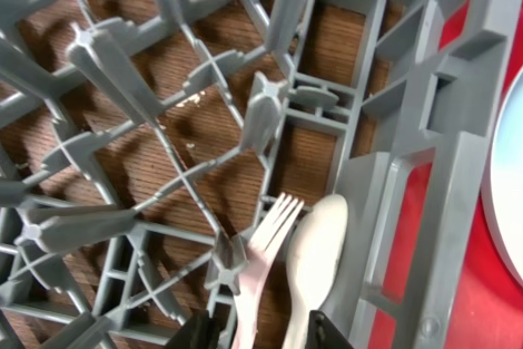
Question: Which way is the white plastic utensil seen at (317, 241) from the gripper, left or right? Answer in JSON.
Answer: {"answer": "right"}

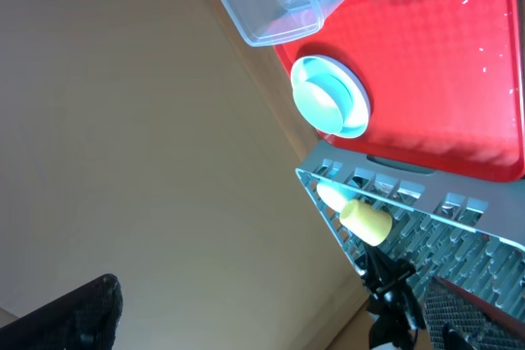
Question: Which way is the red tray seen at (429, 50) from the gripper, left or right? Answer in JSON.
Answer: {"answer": "right"}

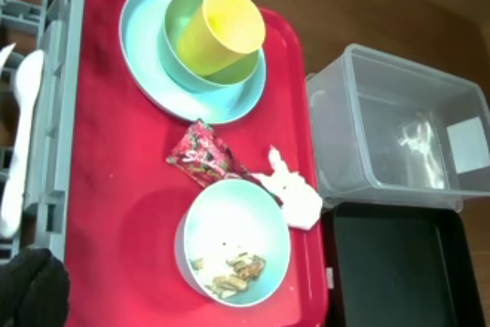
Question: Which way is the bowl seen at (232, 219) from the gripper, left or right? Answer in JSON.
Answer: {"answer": "left"}

